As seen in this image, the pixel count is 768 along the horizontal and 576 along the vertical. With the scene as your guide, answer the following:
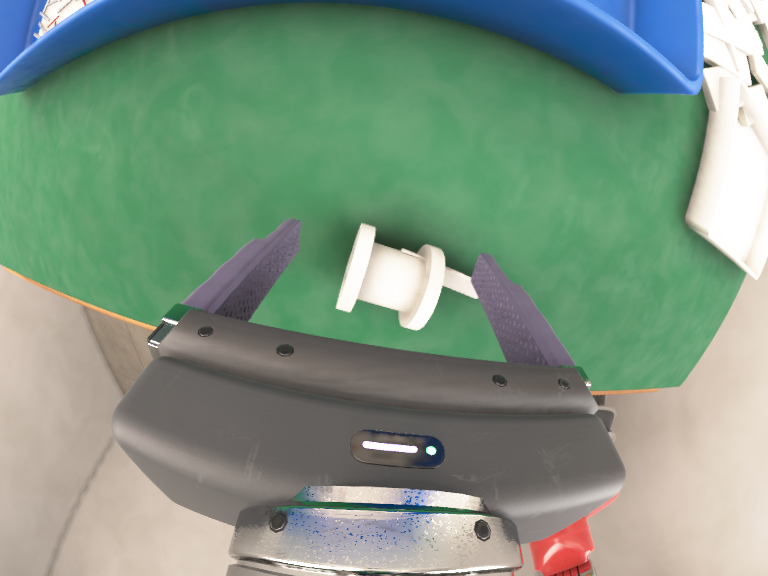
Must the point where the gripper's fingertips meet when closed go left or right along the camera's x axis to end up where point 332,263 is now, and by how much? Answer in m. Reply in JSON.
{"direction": "left", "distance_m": 0.048}

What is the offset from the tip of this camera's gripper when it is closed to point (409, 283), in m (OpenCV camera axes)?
(0.014, 0.023, -0.004)

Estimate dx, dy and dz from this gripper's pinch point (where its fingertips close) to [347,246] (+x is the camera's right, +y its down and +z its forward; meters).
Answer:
(-0.034, -0.008, 0.037)

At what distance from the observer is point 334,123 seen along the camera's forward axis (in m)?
0.20

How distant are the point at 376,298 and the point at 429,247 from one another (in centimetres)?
5.4

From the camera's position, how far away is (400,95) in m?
0.18

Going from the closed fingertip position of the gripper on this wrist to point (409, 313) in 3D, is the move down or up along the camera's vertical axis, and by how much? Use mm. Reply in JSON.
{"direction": "down", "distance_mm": 45}

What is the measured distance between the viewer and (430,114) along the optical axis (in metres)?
0.19

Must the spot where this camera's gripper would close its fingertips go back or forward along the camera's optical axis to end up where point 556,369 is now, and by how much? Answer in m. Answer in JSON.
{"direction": "back", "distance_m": 0.124}

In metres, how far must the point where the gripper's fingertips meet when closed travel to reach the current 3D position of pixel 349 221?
0.05

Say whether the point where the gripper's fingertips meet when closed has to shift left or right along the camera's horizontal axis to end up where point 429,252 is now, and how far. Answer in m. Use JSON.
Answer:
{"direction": "right", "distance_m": 0.029}

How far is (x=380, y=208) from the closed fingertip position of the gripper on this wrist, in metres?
0.04

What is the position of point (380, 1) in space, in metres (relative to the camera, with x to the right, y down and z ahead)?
(-0.002, -0.197, 0.134)

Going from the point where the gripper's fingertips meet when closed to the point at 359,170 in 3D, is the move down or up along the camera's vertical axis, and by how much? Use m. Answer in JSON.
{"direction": "up", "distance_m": 0.063}

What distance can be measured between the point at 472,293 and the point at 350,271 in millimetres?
120

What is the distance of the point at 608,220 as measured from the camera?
220mm

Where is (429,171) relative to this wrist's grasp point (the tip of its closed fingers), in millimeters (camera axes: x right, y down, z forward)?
(31, -62, 5)

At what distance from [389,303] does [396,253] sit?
3.6 centimetres

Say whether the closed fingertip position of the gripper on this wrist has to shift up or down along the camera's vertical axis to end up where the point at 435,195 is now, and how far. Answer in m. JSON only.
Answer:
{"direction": "up", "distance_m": 0.046}

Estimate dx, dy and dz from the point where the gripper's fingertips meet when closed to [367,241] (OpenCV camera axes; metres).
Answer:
(-0.014, -0.004, -0.016)
